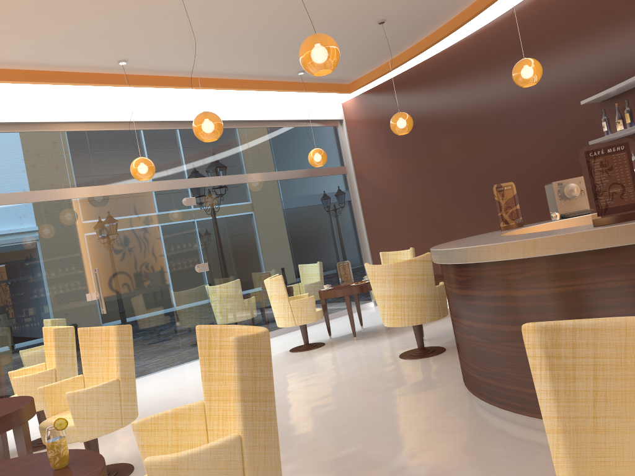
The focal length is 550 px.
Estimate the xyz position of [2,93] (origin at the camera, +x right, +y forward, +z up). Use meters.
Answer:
(-3.86, 6.74, 1.78)

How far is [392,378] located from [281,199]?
4854 mm

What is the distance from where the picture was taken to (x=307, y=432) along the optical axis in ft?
12.7

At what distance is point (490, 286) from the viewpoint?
3.24 meters

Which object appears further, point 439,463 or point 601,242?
point 439,463

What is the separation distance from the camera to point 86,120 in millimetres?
7314

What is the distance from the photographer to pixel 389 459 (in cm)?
314

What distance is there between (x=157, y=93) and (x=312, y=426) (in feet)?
18.6

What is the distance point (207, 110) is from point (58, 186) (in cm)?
250

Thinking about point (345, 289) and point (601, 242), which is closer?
point (601, 242)

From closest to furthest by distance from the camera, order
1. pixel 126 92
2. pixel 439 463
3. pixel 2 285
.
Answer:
1. pixel 439 463
2. pixel 2 285
3. pixel 126 92

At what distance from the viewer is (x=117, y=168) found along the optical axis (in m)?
7.57

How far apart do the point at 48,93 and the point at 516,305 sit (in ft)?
21.2

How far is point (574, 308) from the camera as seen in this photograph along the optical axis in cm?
283

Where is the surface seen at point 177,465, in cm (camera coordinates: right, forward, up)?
(-47, 184, -76)

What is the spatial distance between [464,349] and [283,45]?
201 inches

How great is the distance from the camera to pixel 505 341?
3.21 m

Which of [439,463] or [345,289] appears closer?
[439,463]

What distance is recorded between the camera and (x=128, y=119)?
7666 mm

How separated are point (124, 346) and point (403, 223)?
253 inches

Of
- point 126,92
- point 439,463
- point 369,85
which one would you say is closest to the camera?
point 439,463

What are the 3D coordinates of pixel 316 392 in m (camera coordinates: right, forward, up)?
(-0.01, 4.92, -1.38)

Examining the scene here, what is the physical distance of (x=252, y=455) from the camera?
6.47ft
